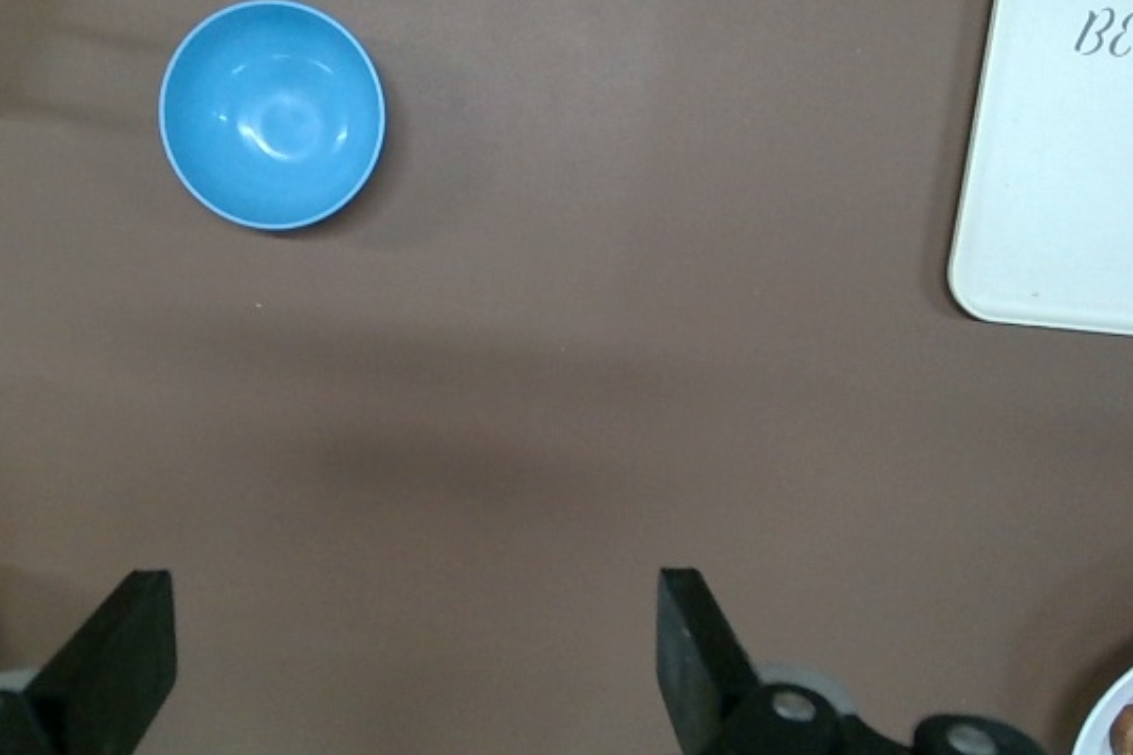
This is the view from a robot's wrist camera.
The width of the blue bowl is 0.135 m.
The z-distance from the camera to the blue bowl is 0.523 m.
